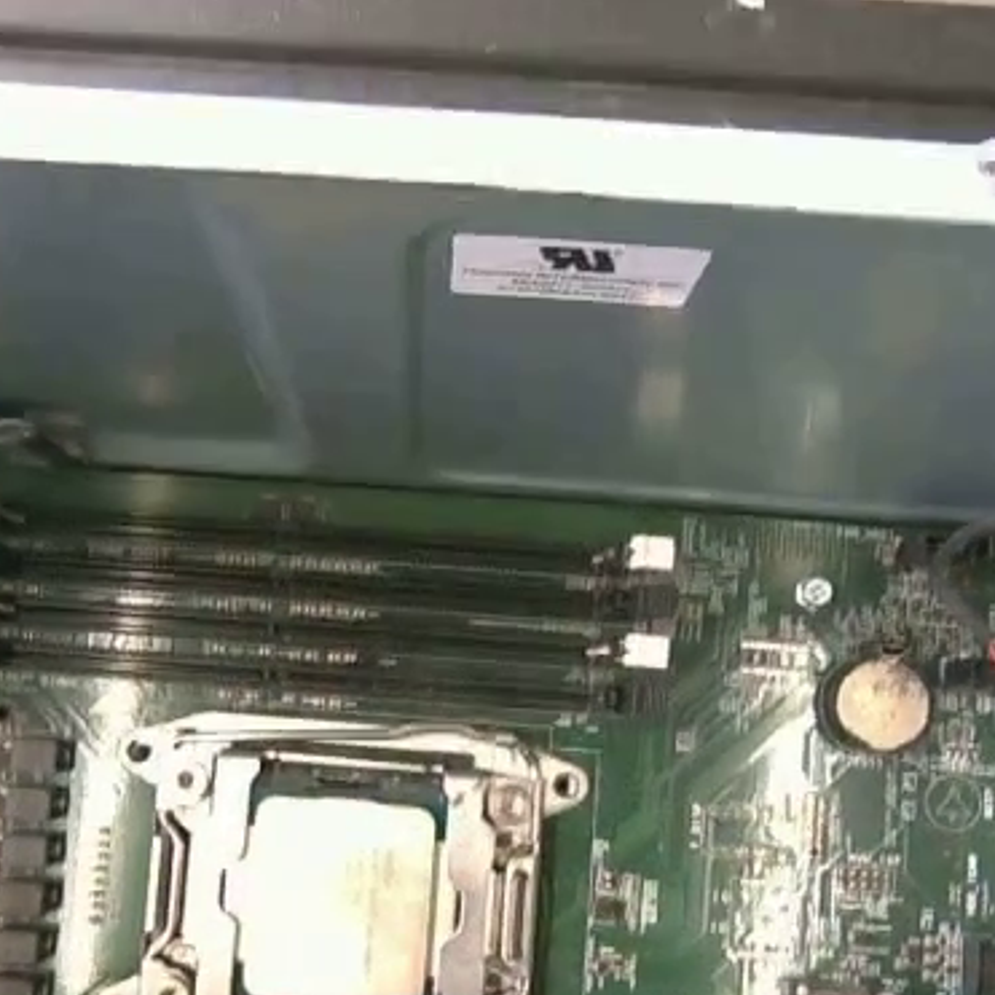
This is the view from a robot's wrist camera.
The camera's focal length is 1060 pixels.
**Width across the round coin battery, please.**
2.4 cm

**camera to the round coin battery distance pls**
23.0 cm

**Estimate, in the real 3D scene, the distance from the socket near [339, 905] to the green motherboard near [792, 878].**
10.0 cm

